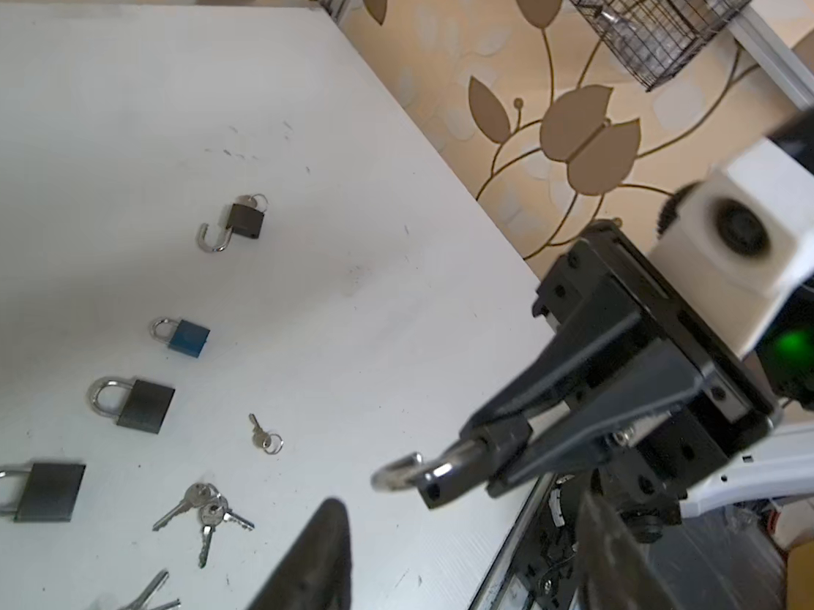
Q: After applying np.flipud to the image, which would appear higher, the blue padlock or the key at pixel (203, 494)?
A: The key.
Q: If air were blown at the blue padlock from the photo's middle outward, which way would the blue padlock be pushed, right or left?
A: Left.
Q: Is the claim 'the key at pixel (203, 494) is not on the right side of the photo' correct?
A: Yes.
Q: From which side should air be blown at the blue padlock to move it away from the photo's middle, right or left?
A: Right.
